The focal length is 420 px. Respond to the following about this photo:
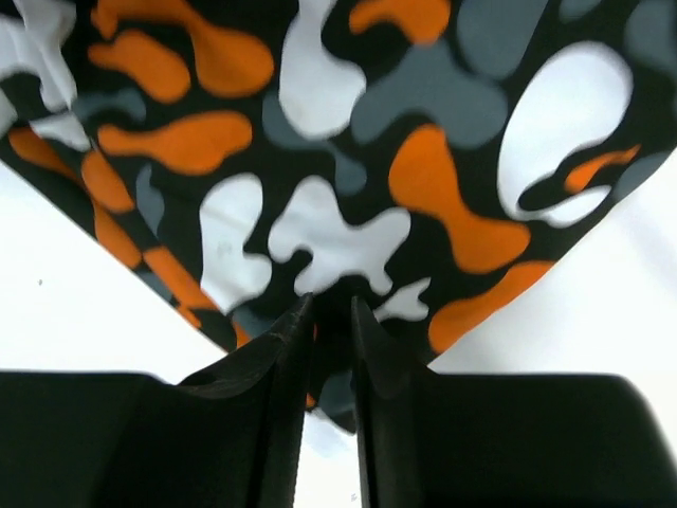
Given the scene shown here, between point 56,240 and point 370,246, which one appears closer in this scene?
point 370,246

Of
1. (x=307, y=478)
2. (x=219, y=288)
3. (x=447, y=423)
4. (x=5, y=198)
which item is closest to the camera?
(x=447, y=423)

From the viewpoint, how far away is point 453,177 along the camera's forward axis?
0.140 m

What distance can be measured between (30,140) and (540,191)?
183 mm

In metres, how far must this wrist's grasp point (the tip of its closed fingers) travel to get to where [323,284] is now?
0.008

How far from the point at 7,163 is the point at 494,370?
0.213 meters

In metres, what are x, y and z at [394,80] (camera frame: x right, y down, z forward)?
(0.015, -0.055, 0.134)

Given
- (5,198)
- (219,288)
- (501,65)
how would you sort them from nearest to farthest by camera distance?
(501,65) → (219,288) → (5,198)

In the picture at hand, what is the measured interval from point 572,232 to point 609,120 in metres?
0.038

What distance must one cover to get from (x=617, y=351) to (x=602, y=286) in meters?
0.032

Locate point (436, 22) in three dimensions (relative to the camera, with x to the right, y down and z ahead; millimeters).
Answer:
(27, -71, 128)

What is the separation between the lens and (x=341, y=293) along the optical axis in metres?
0.151

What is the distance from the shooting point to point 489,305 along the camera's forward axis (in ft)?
0.505

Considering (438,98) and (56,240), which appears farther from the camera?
(56,240)

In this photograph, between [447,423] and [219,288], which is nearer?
[447,423]

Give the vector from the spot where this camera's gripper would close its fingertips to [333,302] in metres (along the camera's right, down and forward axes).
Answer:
(0.001, 0.000, 0.003)

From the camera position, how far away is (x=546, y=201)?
0.460ft

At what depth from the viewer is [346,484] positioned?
0.655 feet

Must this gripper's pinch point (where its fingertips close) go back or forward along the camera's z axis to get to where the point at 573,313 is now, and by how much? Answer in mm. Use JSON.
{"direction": "forward", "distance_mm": 29}

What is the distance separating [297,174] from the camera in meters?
0.142

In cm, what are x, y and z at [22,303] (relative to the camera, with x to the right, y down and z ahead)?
(-14.6, 2.3, 18.5)

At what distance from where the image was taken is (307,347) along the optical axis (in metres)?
0.136

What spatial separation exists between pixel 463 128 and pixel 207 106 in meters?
0.085

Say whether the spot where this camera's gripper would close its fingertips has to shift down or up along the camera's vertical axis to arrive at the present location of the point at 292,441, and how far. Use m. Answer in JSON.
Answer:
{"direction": "down", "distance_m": 0.036}

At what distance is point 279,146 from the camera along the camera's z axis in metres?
0.141

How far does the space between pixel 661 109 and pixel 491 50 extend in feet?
0.193

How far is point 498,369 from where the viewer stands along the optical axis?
185mm
